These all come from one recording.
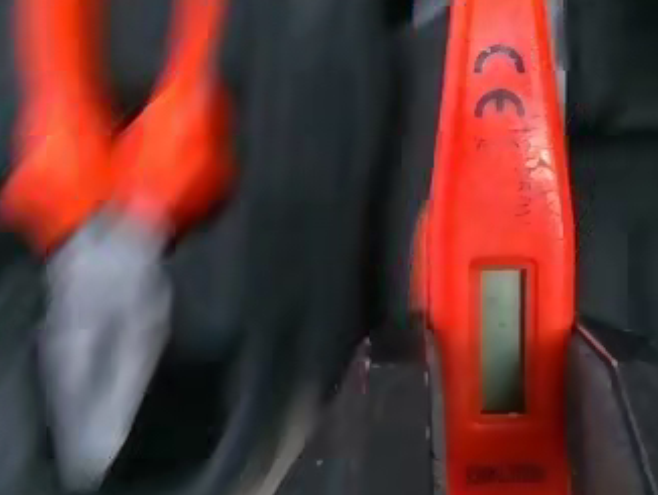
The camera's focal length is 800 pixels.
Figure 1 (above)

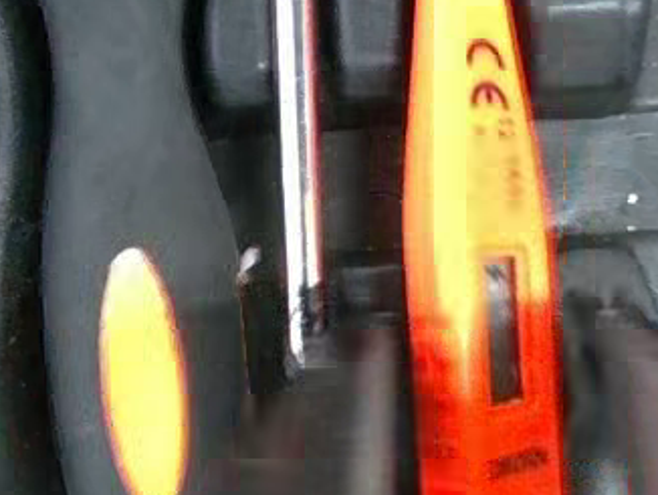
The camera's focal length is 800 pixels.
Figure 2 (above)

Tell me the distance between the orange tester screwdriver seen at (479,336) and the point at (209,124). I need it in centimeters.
4.6 centimeters
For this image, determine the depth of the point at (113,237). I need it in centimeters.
10.0 centimeters
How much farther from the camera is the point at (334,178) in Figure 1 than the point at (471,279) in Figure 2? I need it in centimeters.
4.9 centimeters
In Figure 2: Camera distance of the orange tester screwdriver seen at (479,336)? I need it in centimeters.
10.9 centimeters
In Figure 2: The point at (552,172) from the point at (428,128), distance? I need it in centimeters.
1.9 centimeters
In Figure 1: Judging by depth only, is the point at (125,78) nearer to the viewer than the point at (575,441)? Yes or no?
no
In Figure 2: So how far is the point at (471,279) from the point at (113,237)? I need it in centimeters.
4.7 centimeters
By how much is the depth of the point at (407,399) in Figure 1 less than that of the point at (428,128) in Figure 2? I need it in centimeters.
3.9 centimeters
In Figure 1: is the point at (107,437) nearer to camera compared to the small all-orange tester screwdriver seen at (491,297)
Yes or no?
no
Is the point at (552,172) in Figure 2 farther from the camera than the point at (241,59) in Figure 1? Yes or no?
no
